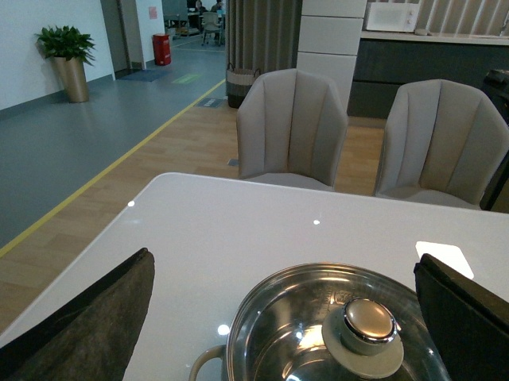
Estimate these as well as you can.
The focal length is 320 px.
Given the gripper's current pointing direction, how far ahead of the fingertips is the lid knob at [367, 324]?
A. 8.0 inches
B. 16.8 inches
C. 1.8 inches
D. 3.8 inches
D
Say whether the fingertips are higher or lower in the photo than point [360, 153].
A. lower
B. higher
A
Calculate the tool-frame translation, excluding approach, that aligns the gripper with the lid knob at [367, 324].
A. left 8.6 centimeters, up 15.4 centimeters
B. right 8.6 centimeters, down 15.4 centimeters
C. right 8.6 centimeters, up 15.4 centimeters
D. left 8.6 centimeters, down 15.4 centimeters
B
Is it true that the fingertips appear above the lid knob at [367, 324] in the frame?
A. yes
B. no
A
